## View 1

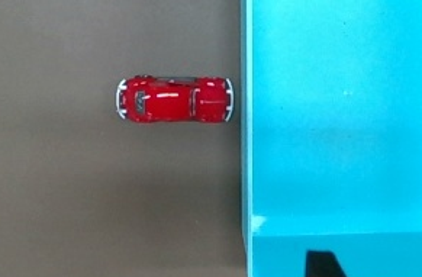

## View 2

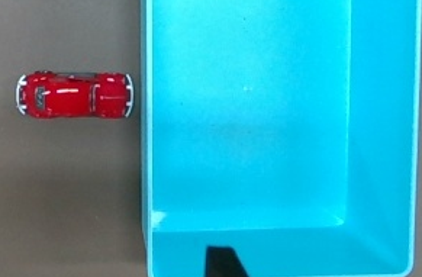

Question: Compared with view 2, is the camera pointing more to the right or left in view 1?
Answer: left

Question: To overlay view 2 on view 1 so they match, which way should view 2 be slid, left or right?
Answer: right

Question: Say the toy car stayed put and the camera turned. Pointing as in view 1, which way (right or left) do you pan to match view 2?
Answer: right

